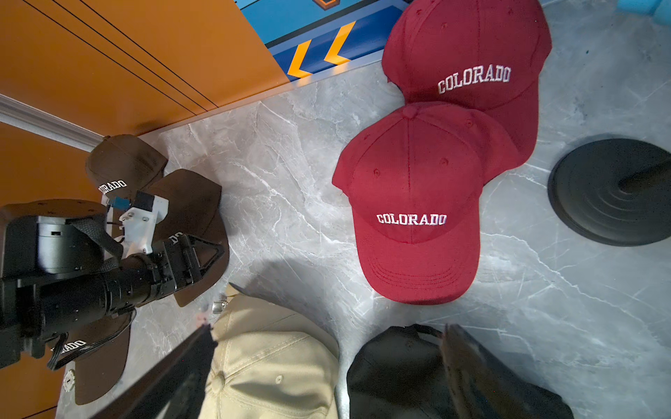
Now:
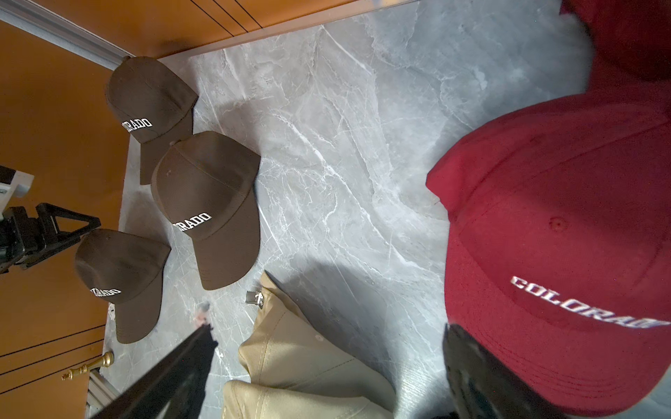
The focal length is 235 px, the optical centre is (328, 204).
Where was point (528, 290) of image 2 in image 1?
[385, 221]
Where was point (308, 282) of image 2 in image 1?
[264, 280]
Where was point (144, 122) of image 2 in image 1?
[119, 183]
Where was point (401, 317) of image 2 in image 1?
[334, 282]
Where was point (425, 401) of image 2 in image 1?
[358, 341]
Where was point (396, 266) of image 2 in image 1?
[326, 246]
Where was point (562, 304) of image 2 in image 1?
[400, 222]
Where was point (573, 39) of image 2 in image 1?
[396, 93]
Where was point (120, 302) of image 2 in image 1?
[83, 357]
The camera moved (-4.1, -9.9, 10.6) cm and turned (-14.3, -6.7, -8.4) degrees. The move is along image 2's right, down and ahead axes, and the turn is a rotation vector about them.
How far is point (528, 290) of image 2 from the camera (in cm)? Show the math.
In image 1: (385, 221)
Lens distortion: small
Corrected for the turn = (385, 221) rotated by (14.3, 6.7, 8.4) degrees = (417, 172)
Shift in y = 172 − 290 = -118 px
Pixels from centre = 172 − 204 = -32 px
Depth = (focal length × move down − pixels from centre × move ahead) ÷ shift = (235 × (-9.9) − (-32) × 10.6) ÷ (-118) = (-2326.5 − (-339.2)) ÷ (-118) = -1987.3 ÷ (-118) = 16.8 cm
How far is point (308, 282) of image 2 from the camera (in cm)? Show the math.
In image 1: (264, 280)
Lens distortion: small
Corrected for the turn = (264, 280) rotated by (14.3, 6.7, 8.4) degrees = (289, 211)
Shift in y = 211 − 282 = -71 px
Pixels from centre = 211 − 204 = 7 px
Depth = (focal length × move down − pixels from centre × move ahead) ÷ shift = (235 × (-9.9) − 7 × 10.6) ÷ (-71) = (-2326.5 − 74.2) ÷ (-71) = -2400.7 ÷ (-71) = 33.8 cm
